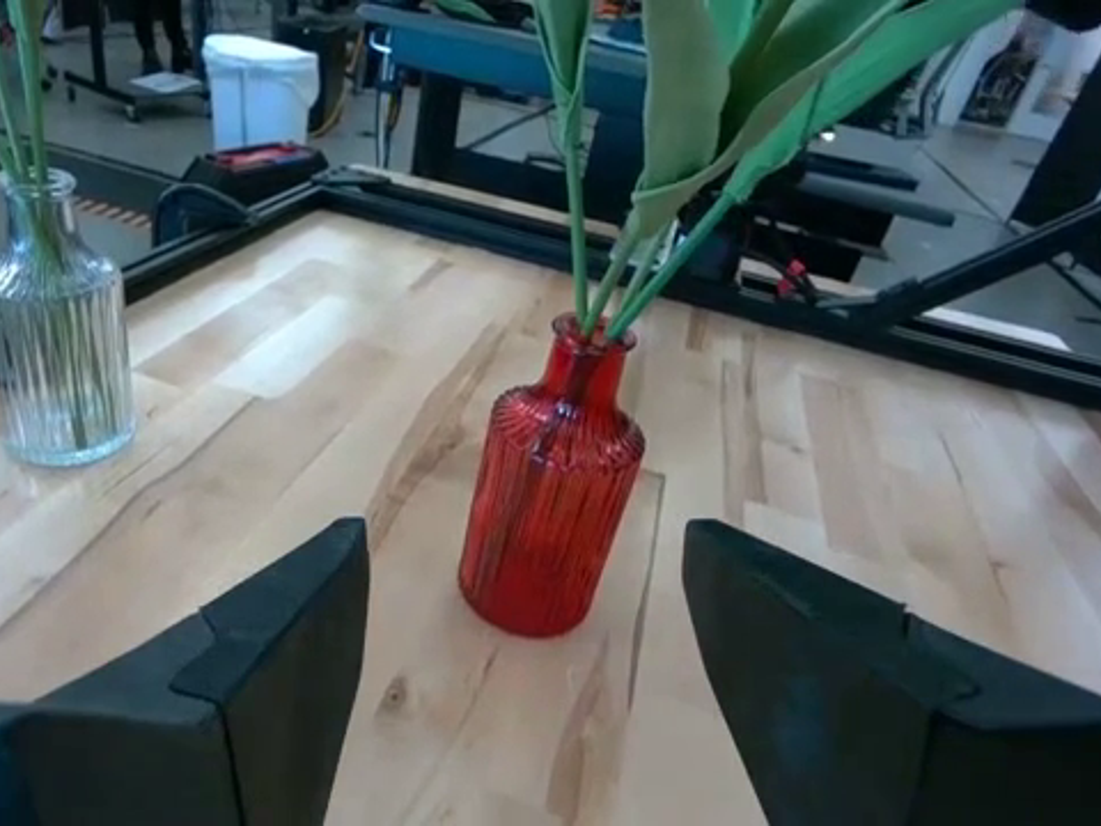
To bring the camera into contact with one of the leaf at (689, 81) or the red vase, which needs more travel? The red vase
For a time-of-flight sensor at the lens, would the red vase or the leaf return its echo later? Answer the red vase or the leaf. The red vase
